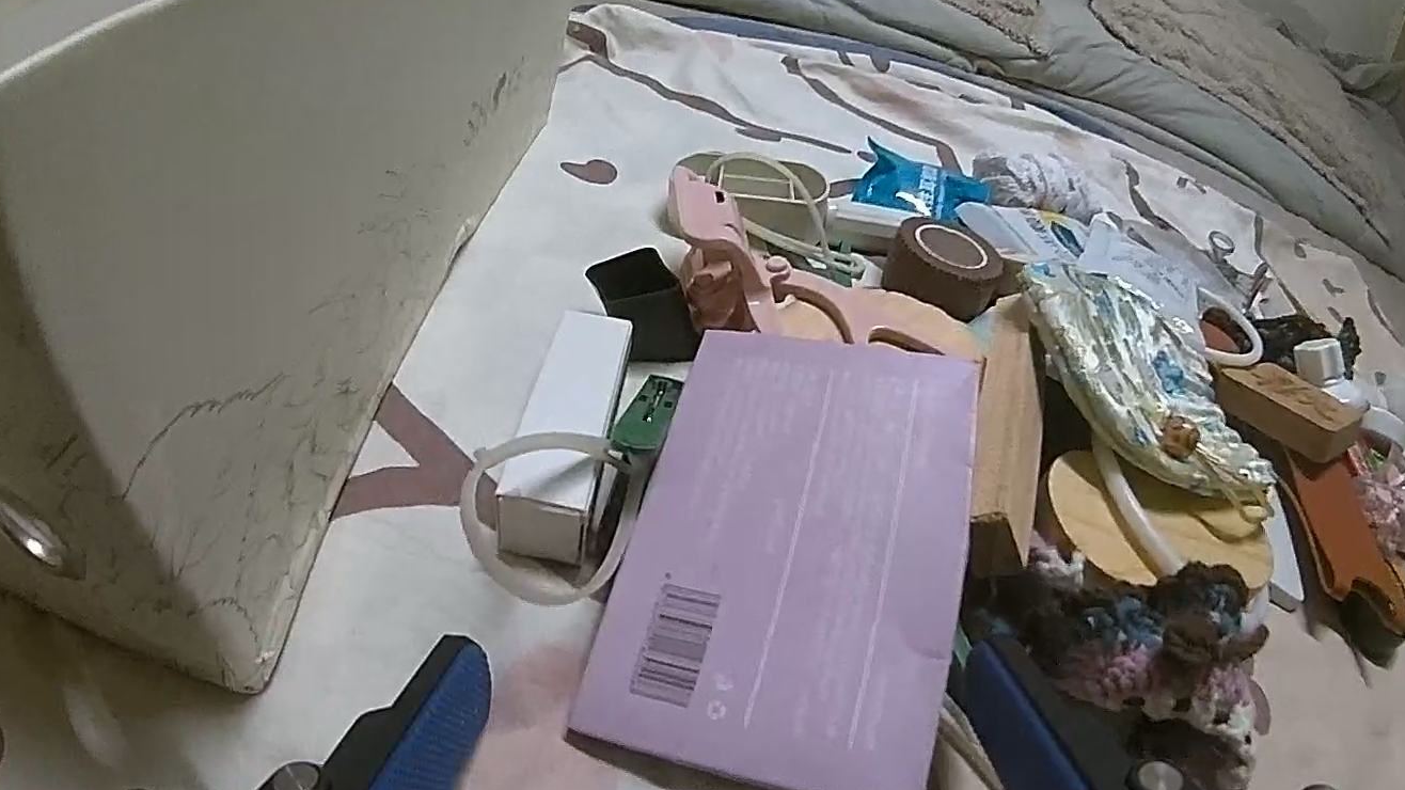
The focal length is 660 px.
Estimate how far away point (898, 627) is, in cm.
11.0
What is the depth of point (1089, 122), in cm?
45.2
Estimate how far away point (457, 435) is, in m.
0.155
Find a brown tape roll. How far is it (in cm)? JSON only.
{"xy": [946, 262], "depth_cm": 21.6}
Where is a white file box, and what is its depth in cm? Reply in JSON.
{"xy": [192, 290], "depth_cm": 6.0}
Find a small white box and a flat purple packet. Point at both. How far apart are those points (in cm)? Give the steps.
Small white box: at (568, 417), depth: about 13.9 cm
Flat purple packet: at (790, 524), depth: about 12.3 cm
Gap across the image: about 5.1 cm
Depth gap = 13.9 - 12.3 = 1.6 cm
Distance = sqrt(gap across the image^2 + depth gap^2) = sqrt(5.1^2 + 1.6^2) = 5.3 cm
